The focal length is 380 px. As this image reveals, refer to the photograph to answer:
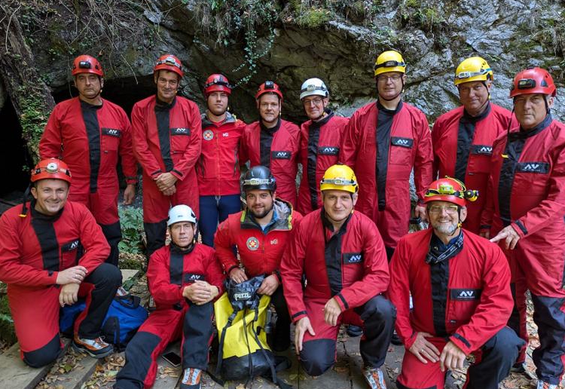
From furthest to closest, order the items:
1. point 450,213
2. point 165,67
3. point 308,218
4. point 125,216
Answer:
1. point 125,216
2. point 165,67
3. point 308,218
4. point 450,213

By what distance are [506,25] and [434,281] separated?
575 cm

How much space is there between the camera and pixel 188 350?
350 cm

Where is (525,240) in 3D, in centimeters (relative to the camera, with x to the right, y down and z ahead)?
(217, 41, 337)

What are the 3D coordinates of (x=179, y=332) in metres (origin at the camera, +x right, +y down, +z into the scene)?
(-1.07, 1.45, 4.03)

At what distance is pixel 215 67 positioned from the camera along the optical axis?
857cm

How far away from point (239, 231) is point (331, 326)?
1.30 metres

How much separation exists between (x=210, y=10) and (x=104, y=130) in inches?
171

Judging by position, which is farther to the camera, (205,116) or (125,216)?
(125,216)

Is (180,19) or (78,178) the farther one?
(180,19)

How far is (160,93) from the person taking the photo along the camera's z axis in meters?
4.70

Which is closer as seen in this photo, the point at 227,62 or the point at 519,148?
the point at 519,148

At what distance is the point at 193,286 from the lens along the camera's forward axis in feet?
11.8

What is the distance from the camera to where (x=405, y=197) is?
164 inches

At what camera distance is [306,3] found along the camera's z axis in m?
7.07

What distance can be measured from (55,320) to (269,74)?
19.9 ft

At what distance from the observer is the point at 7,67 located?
5.99 metres

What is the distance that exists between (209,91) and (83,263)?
2408 mm

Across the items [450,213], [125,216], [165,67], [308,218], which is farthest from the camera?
[125,216]

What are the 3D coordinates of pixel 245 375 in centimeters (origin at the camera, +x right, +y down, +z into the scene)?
(-33, 166, 353)

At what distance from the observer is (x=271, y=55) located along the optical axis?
771cm

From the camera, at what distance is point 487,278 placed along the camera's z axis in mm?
3058

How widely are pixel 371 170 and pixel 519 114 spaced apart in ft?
4.87
